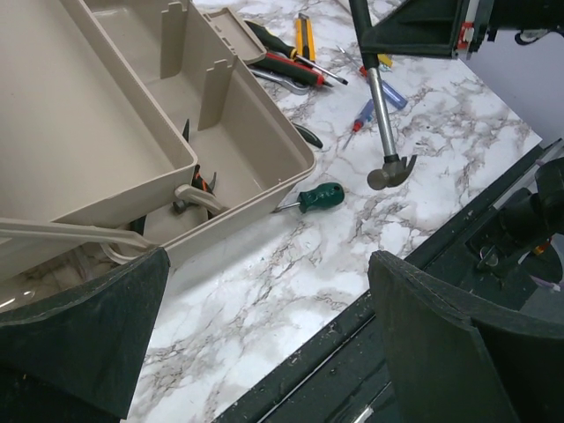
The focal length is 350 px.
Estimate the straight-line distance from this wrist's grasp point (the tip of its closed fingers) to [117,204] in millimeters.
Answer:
133

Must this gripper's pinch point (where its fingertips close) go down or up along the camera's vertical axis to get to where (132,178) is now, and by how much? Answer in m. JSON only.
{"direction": "up", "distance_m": 0.048}

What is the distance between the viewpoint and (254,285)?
39.0 centimetres

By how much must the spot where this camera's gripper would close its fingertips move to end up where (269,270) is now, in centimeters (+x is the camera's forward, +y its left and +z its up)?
(25.4, 1.1, -4.6)

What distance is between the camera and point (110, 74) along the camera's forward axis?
30.3 cm

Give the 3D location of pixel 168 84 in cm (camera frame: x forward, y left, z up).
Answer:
(47.9, 16.1, 18.4)

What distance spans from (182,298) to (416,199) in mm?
362

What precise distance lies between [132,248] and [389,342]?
0.217 metres

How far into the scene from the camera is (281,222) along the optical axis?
43.7 cm

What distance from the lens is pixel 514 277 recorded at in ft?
1.648

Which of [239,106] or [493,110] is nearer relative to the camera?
[239,106]

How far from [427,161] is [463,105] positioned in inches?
7.87

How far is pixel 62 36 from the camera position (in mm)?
306

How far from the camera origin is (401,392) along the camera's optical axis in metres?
0.109

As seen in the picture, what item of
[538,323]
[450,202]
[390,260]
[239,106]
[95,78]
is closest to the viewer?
[538,323]

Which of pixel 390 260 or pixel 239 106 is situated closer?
pixel 390 260

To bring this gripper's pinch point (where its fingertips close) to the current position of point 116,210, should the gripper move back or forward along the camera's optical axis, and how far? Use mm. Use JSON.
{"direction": "forward", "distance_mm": 83}

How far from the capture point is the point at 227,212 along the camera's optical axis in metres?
0.297

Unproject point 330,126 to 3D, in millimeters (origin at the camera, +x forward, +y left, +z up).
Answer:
(538, -71, 139)

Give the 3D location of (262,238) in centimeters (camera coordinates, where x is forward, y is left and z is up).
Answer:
(41.9, 2.7, -2.7)

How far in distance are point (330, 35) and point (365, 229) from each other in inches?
15.78

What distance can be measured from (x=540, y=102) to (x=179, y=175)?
30.26 inches

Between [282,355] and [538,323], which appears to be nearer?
[538,323]

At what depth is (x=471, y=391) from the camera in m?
0.071

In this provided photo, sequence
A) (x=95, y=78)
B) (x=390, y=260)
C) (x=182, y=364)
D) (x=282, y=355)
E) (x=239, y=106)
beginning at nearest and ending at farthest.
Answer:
(x=390, y=260) < (x=95, y=78) < (x=182, y=364) < (x=282, y=355) < (x=239, y=106)

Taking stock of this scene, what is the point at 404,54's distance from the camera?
12.43 inches

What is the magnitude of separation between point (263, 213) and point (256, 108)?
121 millimetres
